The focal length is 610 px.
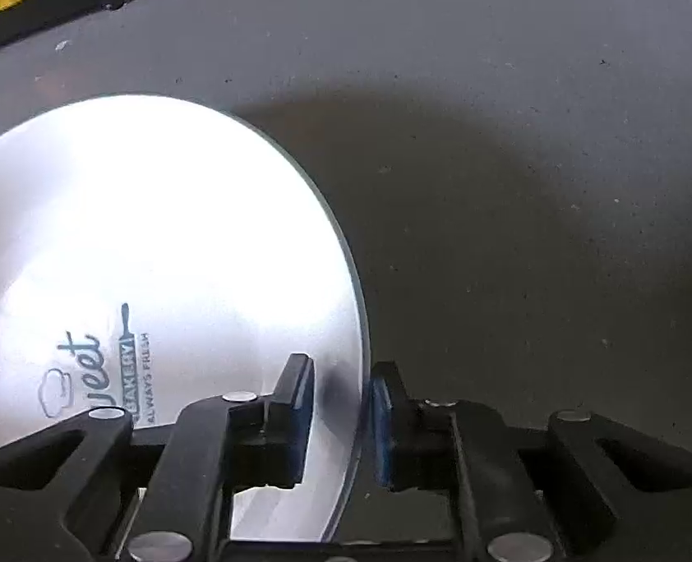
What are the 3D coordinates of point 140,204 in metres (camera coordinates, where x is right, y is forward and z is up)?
(-0.069, 0.196, 0.025)

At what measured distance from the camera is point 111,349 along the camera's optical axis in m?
0.191

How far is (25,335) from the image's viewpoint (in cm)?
19.6

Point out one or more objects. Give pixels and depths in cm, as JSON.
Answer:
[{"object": "grey counter", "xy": [490, 143], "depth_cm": 22.6}]

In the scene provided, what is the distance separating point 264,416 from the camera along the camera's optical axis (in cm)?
10.3

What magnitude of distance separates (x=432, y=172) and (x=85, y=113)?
0.419 feet

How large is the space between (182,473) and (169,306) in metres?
0.125

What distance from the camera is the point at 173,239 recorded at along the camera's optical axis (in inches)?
7.66

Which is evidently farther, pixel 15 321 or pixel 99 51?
pixel 99 51

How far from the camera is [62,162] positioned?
194 millimetres

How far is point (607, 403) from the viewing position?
7.28 inches

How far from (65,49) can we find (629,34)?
11.36 inches

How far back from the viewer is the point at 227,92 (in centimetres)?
25.8

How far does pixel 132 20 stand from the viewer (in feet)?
0.951

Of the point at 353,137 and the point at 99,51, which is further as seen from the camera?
the point at 99,51

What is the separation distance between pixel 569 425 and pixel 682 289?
0.450 ft

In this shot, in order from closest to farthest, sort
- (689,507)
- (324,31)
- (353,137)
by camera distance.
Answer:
(689,507) < (353,137) < (324,31)

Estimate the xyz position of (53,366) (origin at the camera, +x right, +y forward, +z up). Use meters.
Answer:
(-0.100, 0.192, -0.031)
